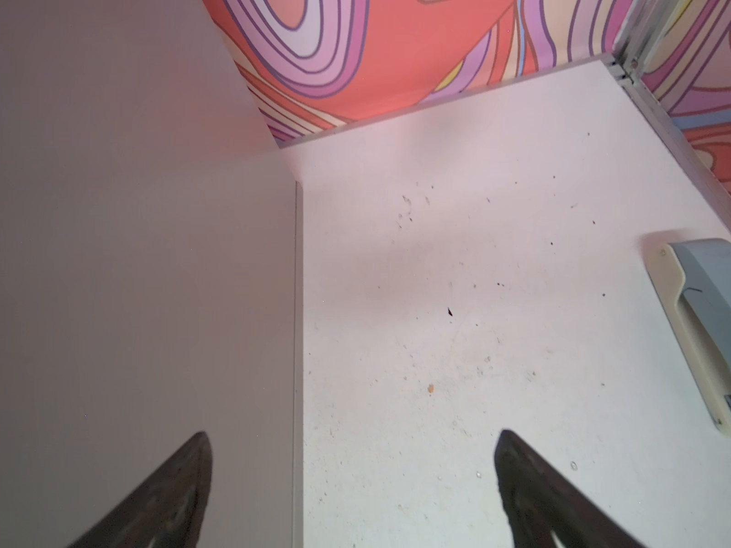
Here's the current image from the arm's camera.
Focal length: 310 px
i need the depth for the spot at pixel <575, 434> 11.1 inches
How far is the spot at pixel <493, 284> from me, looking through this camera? 13.7 inches
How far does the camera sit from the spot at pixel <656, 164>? 14.7 inches
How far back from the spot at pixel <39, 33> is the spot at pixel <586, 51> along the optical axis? 14.4 inches
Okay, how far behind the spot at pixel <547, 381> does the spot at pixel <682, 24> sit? 4.4 inches
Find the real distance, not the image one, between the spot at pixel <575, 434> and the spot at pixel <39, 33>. 16.6 inches
